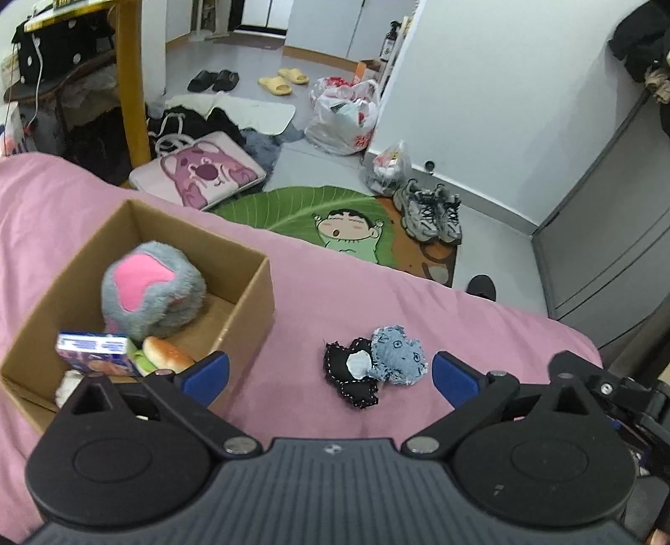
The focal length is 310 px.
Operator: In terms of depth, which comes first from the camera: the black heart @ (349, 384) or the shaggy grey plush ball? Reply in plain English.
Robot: Pretty sure it's the shaggy grey plush ball.
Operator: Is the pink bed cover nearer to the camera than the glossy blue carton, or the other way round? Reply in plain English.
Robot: The glossy blue carton, I think.
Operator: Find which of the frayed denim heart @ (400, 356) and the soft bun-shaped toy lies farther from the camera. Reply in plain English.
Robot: The frayed denim heart.
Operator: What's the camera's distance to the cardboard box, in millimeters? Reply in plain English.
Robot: The cardboard box sits about 202 millimetres away.
